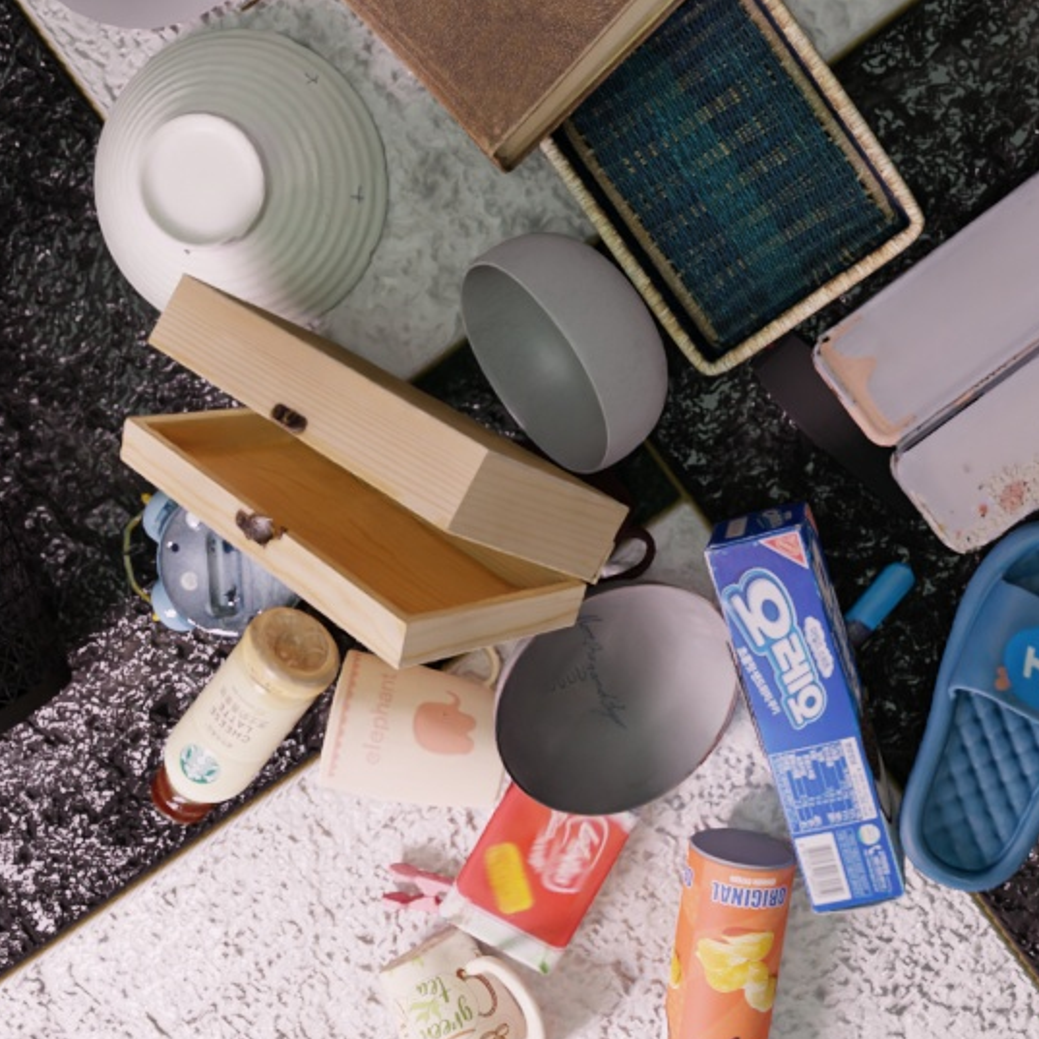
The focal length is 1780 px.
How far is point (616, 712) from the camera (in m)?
0.976
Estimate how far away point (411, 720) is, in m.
0.990
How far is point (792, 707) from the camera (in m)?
0.961
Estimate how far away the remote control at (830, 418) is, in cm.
99.6
